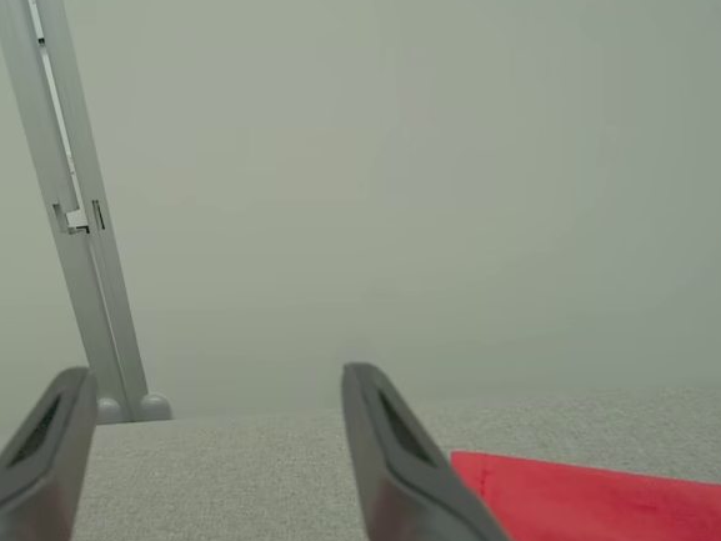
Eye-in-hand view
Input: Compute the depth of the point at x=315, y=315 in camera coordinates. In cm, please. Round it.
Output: ~76 cm
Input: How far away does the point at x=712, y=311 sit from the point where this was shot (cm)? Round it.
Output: ~79 cm
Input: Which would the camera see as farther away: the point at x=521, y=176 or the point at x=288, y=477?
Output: The point at x=521, y=176
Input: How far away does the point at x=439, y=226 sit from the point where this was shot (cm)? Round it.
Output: ~74 cm
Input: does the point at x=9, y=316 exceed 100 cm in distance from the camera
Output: No
